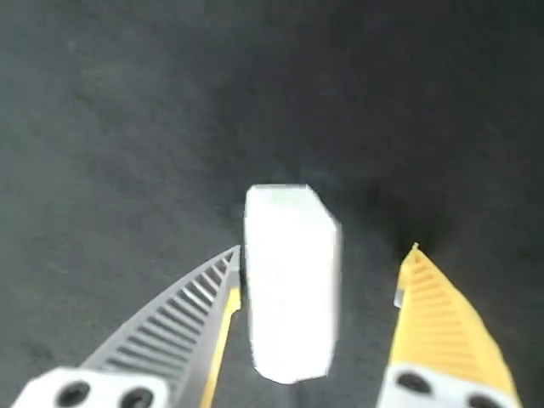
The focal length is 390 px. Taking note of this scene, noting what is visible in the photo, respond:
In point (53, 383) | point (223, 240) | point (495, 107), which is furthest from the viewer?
point (223, 240)

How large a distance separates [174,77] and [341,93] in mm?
50

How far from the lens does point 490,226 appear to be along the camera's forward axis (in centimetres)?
11.5

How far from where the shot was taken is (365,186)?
4.62 inches

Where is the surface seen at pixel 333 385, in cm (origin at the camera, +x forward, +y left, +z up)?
(13.9, -2.5, -6.7)

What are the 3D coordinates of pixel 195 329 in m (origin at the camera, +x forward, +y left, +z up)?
(0.091, 0.016, -0.031)

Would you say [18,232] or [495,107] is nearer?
[495,107]

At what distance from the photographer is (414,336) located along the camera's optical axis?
8.6 centimetres

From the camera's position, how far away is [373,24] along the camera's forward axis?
0.105 meters

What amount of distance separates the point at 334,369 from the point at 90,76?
0.416 ft

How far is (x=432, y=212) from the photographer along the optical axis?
11.6cm

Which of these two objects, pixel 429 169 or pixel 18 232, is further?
pixel 18 232

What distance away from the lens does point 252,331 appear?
137 millimetres

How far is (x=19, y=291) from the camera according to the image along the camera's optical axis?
14.9 centimetres

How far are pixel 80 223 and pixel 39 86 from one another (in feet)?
0.154

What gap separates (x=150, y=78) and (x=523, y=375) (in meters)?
0.153

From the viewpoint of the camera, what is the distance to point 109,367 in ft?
0.258

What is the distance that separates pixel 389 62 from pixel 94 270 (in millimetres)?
120

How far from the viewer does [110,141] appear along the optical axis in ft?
0.413

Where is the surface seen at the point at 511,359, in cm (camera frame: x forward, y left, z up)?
(12.6, -8.1, -5.2)

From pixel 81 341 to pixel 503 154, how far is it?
0.522 ft

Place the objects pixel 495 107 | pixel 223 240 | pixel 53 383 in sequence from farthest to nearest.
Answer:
pixel 223 240 → pixel 495 107 → pixel 53 383

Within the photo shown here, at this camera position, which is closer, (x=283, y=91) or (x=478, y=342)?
(x=478, y=342)
